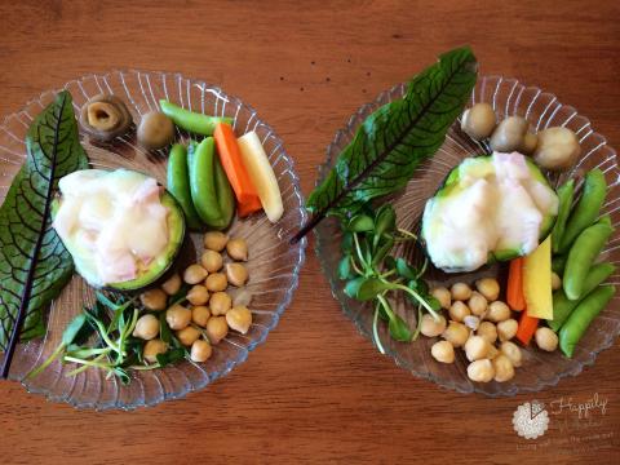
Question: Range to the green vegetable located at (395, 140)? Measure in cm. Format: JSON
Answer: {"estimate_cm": 54.7}

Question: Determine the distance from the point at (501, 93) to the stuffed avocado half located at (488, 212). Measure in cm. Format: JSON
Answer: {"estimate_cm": 11.0}

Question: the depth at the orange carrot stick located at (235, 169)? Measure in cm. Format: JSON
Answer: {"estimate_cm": 56.0}

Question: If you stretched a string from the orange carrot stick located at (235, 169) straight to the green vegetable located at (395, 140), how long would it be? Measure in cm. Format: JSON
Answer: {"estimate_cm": 10.0}

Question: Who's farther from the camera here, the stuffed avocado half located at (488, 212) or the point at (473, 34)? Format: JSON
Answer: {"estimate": "point at (473, 34)"}

